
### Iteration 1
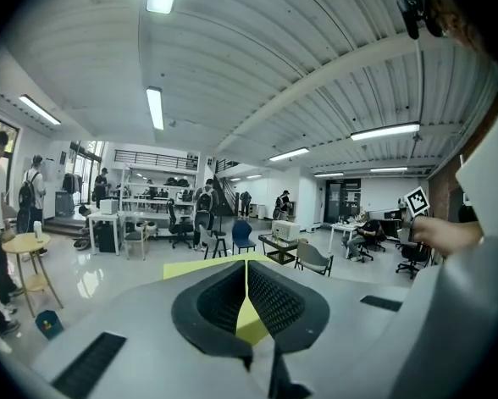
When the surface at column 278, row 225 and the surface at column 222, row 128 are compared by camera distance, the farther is the surface at column 222, row 128.

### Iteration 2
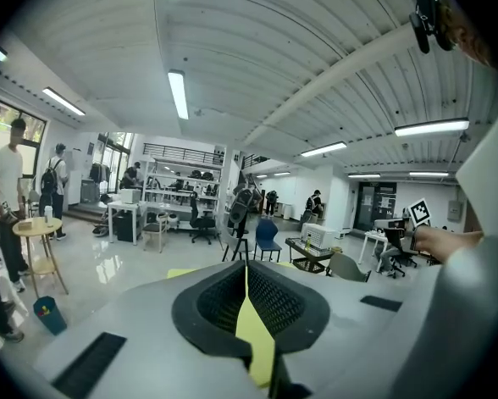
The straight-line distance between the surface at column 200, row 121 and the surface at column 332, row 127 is 356 cm.
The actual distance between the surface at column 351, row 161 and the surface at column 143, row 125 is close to 804 cm.
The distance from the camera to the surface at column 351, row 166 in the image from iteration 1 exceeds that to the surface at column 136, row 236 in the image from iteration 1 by 271 cm.

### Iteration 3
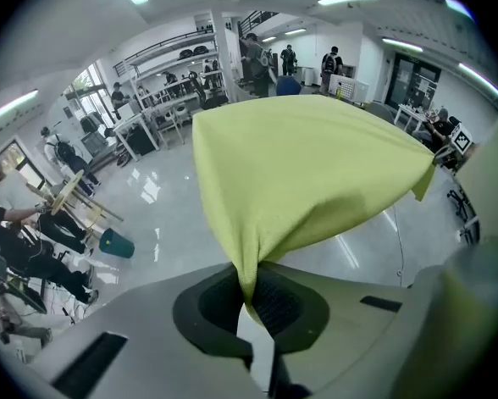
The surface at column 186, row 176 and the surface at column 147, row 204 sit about 70 cm from each other.
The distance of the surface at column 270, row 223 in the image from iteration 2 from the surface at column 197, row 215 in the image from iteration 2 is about 197 cm.
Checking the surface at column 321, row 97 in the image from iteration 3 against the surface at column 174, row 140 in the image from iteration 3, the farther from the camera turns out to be the surface at column 174, row 140 in the image from iteration 3.
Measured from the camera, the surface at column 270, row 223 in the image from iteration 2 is 274 cm away.
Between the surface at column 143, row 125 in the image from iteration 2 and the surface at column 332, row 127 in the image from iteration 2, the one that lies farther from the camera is the surface at column 143, row 125 in the image from iteration 2.
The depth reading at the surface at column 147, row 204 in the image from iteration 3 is 154 cm.
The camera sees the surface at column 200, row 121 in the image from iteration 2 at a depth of 327 cm.
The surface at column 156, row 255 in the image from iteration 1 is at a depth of 245 cm.
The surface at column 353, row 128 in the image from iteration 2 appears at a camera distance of 241 cm.
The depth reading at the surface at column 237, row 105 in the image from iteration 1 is 231 cm.
